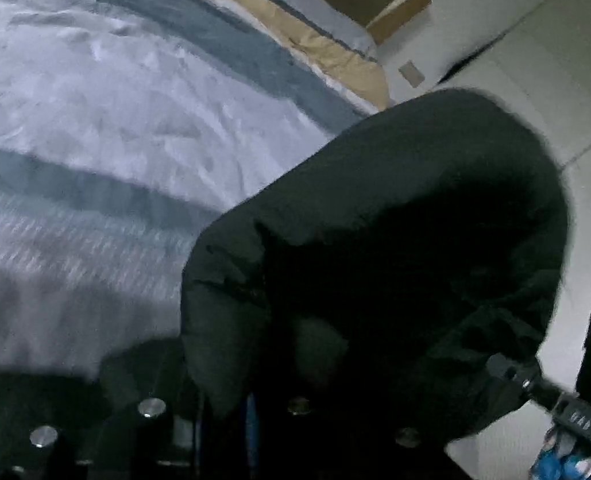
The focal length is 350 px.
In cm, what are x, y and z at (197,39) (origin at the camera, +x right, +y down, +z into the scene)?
(-15.2, -34.6, 52.4)

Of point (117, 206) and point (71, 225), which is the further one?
point (117, 206)

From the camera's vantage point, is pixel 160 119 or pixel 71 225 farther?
pixel 160 119

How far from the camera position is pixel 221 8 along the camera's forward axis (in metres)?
0.695

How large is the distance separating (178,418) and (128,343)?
180 millimetres

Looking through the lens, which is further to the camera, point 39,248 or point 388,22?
point 388,22

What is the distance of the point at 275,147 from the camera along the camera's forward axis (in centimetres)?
51.7

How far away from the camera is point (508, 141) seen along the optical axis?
0.121m

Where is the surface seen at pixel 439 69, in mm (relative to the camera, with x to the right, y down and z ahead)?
(828, -912, 1669)

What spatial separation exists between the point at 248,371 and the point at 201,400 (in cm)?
1.5

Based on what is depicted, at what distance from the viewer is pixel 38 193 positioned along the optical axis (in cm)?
21.9

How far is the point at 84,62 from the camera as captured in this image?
31.2cm

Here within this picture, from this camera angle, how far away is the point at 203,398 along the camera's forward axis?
0.080m

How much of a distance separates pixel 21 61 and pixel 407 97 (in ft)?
6.259

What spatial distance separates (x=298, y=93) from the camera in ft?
2.348

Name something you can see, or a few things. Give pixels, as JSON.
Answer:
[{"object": "large black padded garment", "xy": [393, 227]}]

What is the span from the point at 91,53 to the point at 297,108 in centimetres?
41.6

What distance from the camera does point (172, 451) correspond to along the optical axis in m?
0.067
